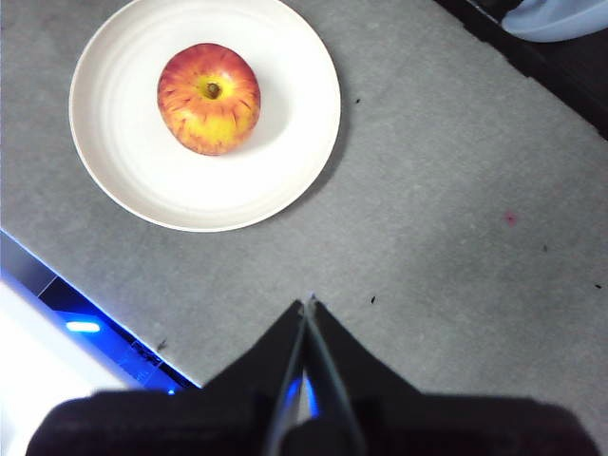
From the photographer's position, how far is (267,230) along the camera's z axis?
0.34 m

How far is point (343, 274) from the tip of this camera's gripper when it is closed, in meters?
0.20

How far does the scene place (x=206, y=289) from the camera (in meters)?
0.33

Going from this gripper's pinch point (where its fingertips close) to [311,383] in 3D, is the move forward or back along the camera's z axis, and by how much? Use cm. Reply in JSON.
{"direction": "back", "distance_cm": 2.2}

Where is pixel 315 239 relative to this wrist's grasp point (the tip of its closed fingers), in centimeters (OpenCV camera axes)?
(0.4, -1.5, 20.5)

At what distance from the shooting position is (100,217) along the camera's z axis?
1.081ft

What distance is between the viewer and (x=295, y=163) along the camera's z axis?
0.34m

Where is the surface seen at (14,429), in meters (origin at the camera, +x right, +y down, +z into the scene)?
(-0.210, 0.144, 0.300)

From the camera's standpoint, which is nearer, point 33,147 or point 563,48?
point 33,147

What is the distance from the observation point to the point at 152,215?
316mm

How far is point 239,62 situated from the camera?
0.974ft

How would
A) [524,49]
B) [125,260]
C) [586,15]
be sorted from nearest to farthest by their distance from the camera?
1. [586,15]
2. [125,260]
3. [524,49]

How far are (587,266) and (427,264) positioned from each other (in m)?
0.13

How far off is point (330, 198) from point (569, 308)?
0.21m

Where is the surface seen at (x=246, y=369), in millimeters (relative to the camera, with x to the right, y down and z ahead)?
(-13, 29, 86)

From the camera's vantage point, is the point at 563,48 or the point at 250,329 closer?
the point at 250,329

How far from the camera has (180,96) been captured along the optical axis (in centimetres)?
28.6

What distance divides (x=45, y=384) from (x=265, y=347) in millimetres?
288

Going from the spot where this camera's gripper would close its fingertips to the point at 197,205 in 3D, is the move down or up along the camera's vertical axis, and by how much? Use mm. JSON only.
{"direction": "up", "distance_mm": 42}

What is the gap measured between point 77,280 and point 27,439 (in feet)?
0.38

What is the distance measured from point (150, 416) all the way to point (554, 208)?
0.38 m

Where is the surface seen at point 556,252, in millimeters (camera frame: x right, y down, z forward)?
(199, 21, 350)

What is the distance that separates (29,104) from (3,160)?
0.156ft

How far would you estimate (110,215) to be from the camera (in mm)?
330

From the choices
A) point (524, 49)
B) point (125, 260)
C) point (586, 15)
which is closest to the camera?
point (586, 15)

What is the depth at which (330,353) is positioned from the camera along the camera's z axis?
0.308 ft
